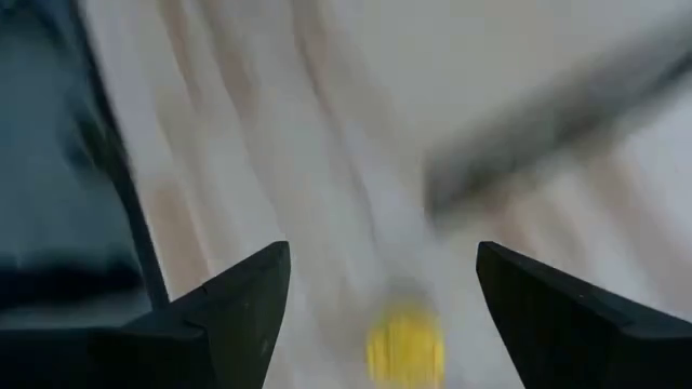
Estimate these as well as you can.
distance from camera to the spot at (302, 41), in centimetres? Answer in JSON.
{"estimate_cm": 39.1}
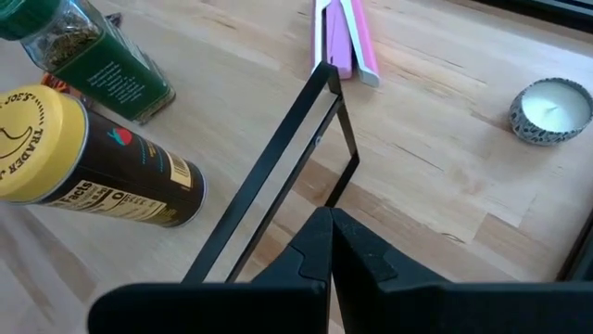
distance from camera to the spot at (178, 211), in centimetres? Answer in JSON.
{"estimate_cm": 19.9}
